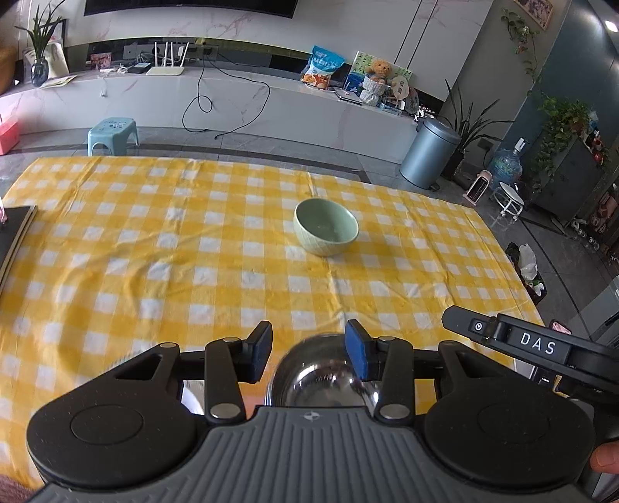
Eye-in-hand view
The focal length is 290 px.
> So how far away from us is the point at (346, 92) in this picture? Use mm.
It's roughly 1549 mm from the lens.
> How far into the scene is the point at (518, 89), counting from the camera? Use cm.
About 161.7 cm from the camera.
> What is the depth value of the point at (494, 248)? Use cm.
The camera is 65.0 cm from the point at (494, 248).
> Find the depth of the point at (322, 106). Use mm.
Roughly 1427 mm from the viewpoint.
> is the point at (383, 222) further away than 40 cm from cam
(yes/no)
yes
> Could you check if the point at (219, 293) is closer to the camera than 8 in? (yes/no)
no
